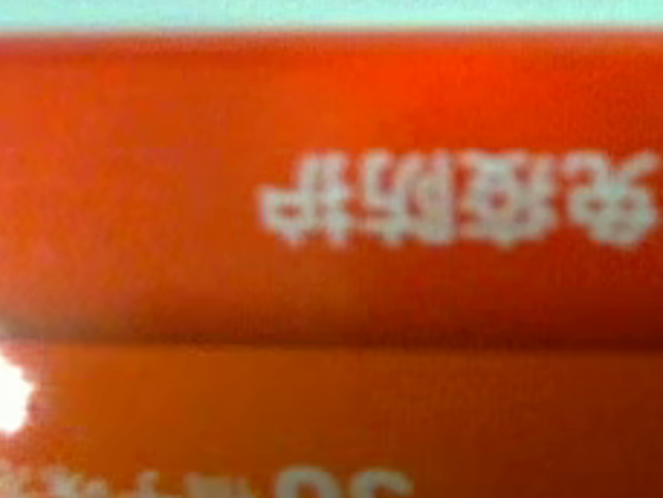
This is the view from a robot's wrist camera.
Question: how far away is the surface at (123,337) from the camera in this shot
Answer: 5.3 cm.

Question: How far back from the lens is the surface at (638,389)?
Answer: 4.6 cm.

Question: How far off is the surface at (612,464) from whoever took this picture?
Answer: 4.8 cm.

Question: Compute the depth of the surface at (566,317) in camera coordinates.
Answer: 4.6 cm.

